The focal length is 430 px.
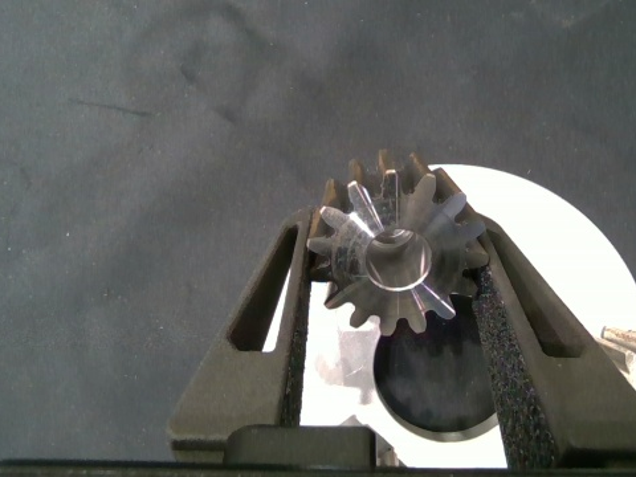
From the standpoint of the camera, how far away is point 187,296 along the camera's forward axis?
0.160m

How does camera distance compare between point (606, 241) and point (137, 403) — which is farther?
point (137, 403)

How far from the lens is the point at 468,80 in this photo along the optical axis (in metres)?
0.150

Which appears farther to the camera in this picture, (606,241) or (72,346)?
(72,346)

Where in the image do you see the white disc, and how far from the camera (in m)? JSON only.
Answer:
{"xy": [578, 265], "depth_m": 0.139}

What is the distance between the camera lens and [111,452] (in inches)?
6.40

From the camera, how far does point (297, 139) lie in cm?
15.6

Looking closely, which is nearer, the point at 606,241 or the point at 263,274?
the point at 263,274

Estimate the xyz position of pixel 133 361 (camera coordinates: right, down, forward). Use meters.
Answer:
(-0.067, 0.045, 0.162)

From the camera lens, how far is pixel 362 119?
0.505ft

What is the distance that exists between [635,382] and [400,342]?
7.2cm

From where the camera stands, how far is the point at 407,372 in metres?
0.151

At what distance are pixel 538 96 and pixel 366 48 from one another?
0.064 m

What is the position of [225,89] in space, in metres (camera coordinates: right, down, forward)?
(-0.033, -0.054, 0.159)

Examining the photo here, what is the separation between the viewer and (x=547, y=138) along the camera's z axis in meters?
0.147

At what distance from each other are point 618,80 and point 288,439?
16.4 centimetres

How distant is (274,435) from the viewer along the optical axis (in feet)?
0.204

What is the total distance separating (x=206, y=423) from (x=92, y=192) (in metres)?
0.126
